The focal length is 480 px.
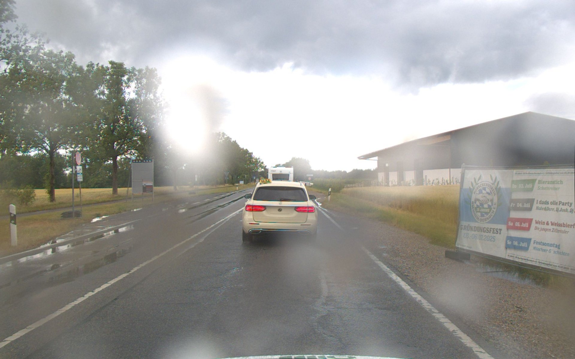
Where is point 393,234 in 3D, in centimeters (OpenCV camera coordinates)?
(310, 170, 1482)

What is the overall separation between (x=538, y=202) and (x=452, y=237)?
470cm

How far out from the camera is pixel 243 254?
34.2 feet

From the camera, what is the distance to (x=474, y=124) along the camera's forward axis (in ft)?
227

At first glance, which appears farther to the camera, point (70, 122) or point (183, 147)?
point (183, 147)

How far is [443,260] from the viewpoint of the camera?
1043 centimetres

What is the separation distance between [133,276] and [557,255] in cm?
700

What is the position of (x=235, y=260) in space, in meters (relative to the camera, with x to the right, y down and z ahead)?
(-1.09, 1.53, 9.27)

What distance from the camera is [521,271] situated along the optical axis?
9521mm

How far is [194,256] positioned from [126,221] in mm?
11221

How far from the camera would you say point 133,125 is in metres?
47.4

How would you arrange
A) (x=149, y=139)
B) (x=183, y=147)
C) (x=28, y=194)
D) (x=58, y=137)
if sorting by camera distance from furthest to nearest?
(x=183, y=147) > (x=149, y=139) > (x=58, y=137) > (x=28, y=194)

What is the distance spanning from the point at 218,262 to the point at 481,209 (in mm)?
5545

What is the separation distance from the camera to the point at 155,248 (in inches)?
423

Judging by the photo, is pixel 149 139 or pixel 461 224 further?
pixel 149 139

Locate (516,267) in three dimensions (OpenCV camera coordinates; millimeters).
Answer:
(4482, 1731, 9651)

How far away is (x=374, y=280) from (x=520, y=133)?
232ft

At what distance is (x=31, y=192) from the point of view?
106 feet

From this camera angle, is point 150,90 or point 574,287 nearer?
point 574,287

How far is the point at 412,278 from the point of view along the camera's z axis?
26.5 feet

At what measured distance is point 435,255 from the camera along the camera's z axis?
11.0 metres

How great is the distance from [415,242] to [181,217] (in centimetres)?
1090

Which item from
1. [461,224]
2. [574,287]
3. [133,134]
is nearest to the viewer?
[574,287]
